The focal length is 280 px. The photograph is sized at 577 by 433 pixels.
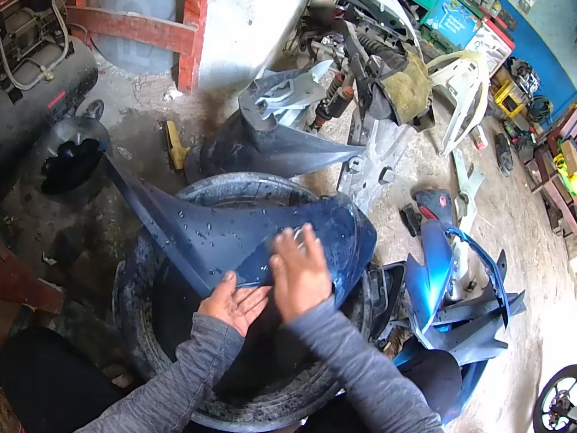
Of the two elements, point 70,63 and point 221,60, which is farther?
point 221,60

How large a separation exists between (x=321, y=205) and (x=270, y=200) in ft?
0.382

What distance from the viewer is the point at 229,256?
0.388 m

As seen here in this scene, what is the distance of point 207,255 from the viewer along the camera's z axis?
37.5cm

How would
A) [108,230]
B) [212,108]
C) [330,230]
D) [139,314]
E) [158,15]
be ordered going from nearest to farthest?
1. [139,314]
2. [330,230]
3. [108,230]
4. [158,15]
5. [212,108]

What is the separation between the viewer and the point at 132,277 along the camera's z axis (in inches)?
15.07

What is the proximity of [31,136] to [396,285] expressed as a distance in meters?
1.126

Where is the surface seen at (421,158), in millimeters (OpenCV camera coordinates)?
(635, -260, 1213)

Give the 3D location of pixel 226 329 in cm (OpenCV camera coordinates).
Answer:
(-6.6, 13.0, 30.0)

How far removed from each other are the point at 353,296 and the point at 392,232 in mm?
462

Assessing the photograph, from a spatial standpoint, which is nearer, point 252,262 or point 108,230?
point 252,262

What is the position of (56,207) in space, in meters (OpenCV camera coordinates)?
(-0.653, -0.021, 0.611)

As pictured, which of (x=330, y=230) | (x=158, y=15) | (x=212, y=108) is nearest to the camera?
(x=330, y=230)

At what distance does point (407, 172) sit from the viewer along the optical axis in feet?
3.730

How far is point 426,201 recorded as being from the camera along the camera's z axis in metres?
1.042

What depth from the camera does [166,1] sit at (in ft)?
2.043

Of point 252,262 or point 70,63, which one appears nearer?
point 252,262

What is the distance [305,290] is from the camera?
0.362 metres

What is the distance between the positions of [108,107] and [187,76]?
11.67 inches

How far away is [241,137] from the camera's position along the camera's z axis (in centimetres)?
70.6

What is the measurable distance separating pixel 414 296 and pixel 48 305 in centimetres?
87.7

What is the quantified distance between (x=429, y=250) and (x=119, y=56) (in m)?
1.225

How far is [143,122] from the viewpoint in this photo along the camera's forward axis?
0.793 m
